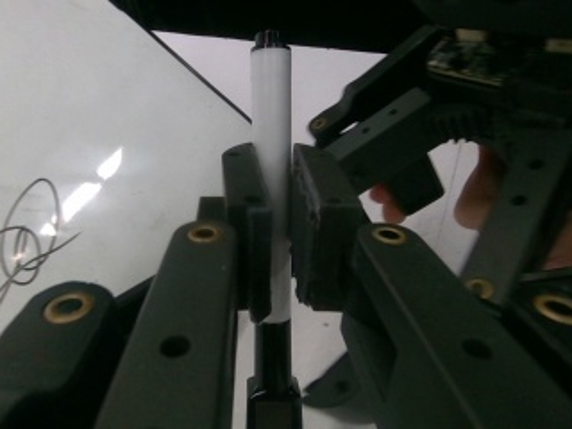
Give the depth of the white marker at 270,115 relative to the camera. I'd say 108 millimetres.
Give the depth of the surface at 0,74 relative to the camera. I'd say 178 millimetres.
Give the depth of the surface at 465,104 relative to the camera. I'd say 129 millimetres.
